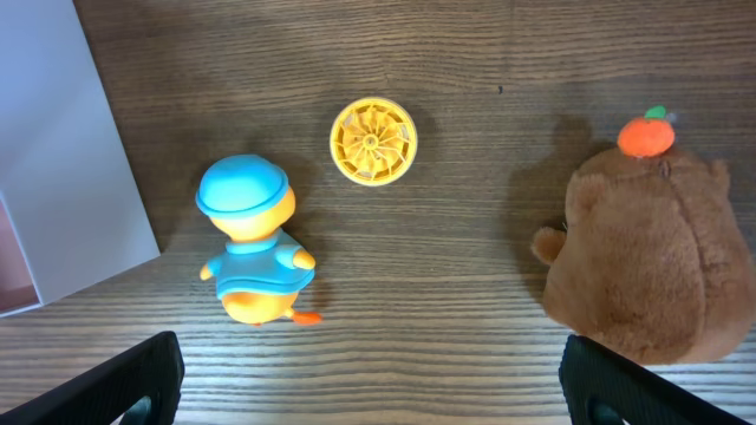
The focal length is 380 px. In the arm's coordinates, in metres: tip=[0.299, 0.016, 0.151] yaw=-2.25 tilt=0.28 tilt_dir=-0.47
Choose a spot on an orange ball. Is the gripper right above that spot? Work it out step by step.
Orange ball: pixel (646, 135)
Going straight down, the gripper lands at: (390, 225)
Gap right in the picture ≈ 0.129 m
Gap up in the picture ≈ 0.058 m
Picture right, in the arm's axes = (cos(yaw), sin(yaw)) = (cos(-2.25), sin(-2.25)) = (-0.628, -0.778)
Picture up, in the arm's axes = (-sin(yaw), cos(yaw)) = (0.778, -0.628)
Move = gap right × picture right + gap up × picture up = 0.129 × (-0.628, -0.778) + 0.058 × (0.778, -0.628) = (-0.036, -0.137) m
Target = tip + move = (0.299, 0.016) + (-0.036, -0.137) = (0.263, -0.121) m
Distance to move = √((-0.036)² + (-0.137)²) = 0.142 m
Lined up (within 0.02 m)? 0.142 ≥ 0.02, so no
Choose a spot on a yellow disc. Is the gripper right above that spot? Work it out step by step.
Yellow disc: pixel (373, 133)
Going straight down, the gripper lands at: (390, 225)
Gap right in the picture ≈ -0.009 m
Gap up in the picture ≈ 0.059 m
Picture right, in the arm's axes = (cos(yaw), sin(yaw)) = (cos(-2.25), sin(-2.25)) = (-0.628, -0.778)
Picture up, in the arm's axes = (-sin(yaw), cos(yaw)) = (0.778, -0.628)
Move = gap right × picture right + gap up × picture up = -0.009 × (-0.628, -0.778) + 0.059 × (0.778, -0.628) = (0.052, -0.030) m
Target = tip + move = (0.299, 0.016) + (0.052, -0.030) = (0.351, -0.014) m
Distance to move = √(0.052² + (-0.030)²) = 0.060 m
Lined up (within 0.02 m)? 0.060 ≥ 0.02, so no
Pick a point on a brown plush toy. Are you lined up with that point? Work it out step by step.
Brown plush toy: pixel (650, 291)
Going straight down, the gripper lands at: (390, 225)
Gap right in the picture ≈ 0.120 m
Gap up in the picture ≈ -0.013 m
Picture right, in the arm's axes = (cos(yaw), sin(yaw)) = (cos(-2.25), sin(-2.25)) = (-0.628, -0.778)
Picture up, in the arm's axes = (-sin(yaw), cos(yaw)) = (0.778, -0.628)
Move = gap right × picture right + gap up × picture up = 0.120 × (-0.628, -0.778) + (-0.013) × (0.778, -0.628) = (-0.085, -0.085) m
Target = tip + move = (0.299, 0.016) + (-0.085, -0.085) = (0.214, -0.069) m
Distance to move = √((-0.085)² + (-0.085)²) = 0.120 m
Lined up (within 0.02 m)? 0.120 ≥ 0.02, so no
